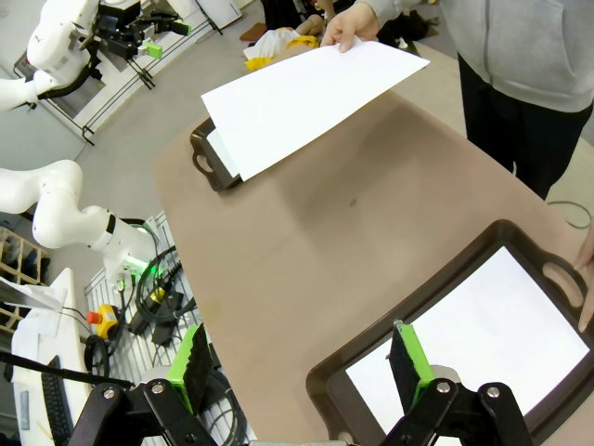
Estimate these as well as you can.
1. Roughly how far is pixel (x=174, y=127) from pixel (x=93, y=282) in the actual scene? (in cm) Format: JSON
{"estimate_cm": 207.1}
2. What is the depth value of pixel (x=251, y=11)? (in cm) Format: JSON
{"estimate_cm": 340.3}
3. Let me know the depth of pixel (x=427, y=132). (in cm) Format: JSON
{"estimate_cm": 58.7}
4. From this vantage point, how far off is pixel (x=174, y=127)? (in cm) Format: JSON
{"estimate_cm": 274.5}
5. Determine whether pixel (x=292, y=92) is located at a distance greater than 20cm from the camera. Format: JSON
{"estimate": true}
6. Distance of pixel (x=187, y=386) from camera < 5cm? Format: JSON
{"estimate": false}
